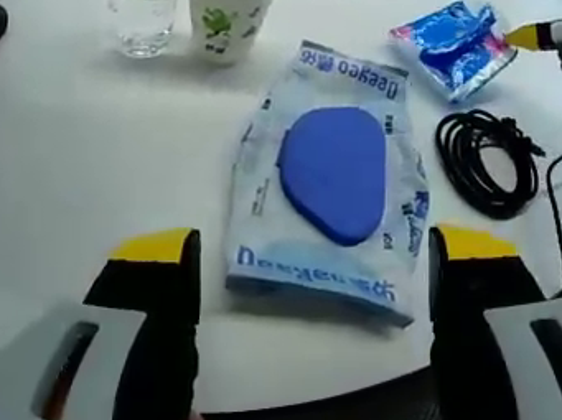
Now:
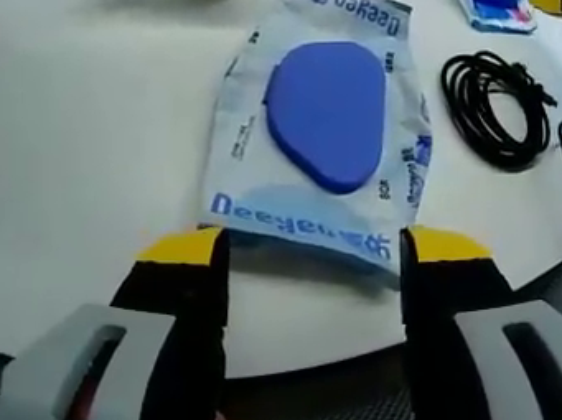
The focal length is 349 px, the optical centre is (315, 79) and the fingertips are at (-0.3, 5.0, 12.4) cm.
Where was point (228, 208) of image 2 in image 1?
[251, 260]
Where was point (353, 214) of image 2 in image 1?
[361, 263]
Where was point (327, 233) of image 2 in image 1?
[339, 280]
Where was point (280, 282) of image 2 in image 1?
[295, 324]
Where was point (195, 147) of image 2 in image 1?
[216, 206]
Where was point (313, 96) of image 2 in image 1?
[323, 157]
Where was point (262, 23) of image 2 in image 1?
[273, 90]
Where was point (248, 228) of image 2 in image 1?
[269, 276]
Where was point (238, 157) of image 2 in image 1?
[257, 215]
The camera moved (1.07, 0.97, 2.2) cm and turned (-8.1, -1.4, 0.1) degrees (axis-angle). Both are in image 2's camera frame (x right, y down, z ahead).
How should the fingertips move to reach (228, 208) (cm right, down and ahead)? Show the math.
Same point in image 1: (251, 260)
Lens distortion: significant, but it mostly cancels in the depth
Corrected for the turn = (251, 260) rotated by (8.1, 1.4, -0.1) degrees = (264, 201)
Shift in x = 264 - 228 = 36 px
Pixels from centre = 264 - 315 = -51 px
Depth = (focal length * move right - pixels from centre * move ahead) / shift = (349 * 1.07 - (-51) * 2.2) / 36 = (373.43 - (-112.2)) / 36 = 485.63 / 36 = 13.5 cm
Right of the camera ~ -3.6 cm
Down from the camera ~ 5.4 cm
Offset = (right, down, depth) - fingertips = (-3.6, 5.4, 13.5) - (-0.3, 5.0, 12.4) = (-3.3, 0.4, 1.1) cm
Between the fingers? maybe
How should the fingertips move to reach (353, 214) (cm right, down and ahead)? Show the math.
Same point in image 1: (361, 263)
Lens distortion: too large to triangulate
Depth by eye ~ 16.5 cm
Right of the camera ~ 1.9 cm
Down from the camera ~ 6.8 cm
Offset = (right, down, depth) - fingertips = (1.9, 6.8, 16.5) - (-0.3, 5.0, 12.4) = (2.2, 1.8, 4.1) cm
Between the fingers? no
